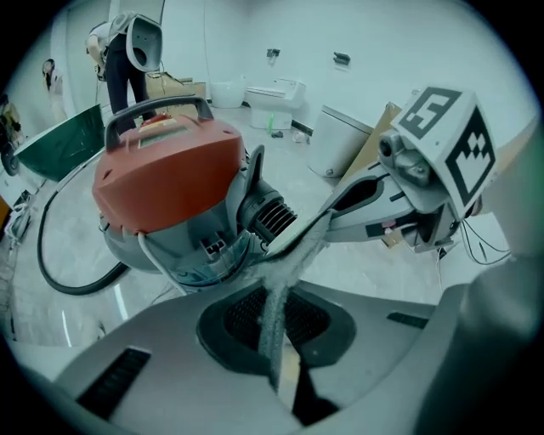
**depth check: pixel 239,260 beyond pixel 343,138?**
Nope.

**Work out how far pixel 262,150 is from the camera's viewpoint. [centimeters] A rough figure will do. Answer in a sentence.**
Measured from the camera, pixel 262,150 is 12 centimeters away.

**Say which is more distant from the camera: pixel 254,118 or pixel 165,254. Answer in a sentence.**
When pixel 254,118 and pixel 165,254 are compared by camera distance, the farther is pixel 254,118.

